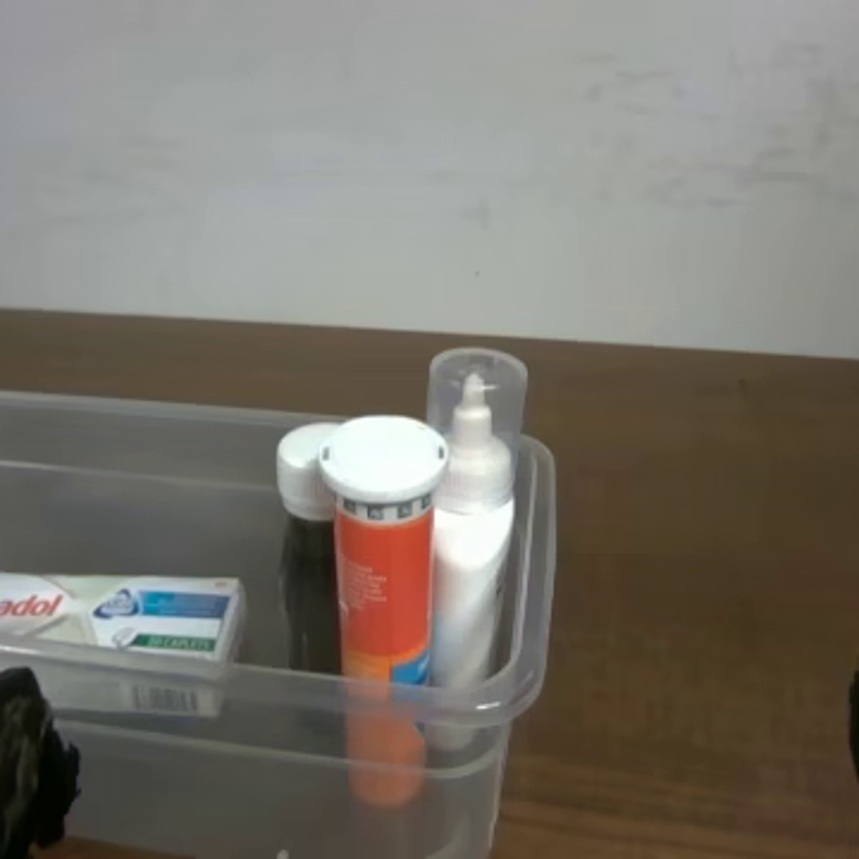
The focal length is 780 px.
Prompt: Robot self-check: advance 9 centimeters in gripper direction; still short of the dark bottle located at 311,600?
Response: yes

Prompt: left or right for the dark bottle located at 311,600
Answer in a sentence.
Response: To bring the tool in line with the dark bottle located at 311,600, nudge it left.

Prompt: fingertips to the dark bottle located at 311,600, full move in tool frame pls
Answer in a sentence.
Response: Move the gripper 3.6 centimeters left, 8.8 centimeters down and 13.8 centimeters forward.

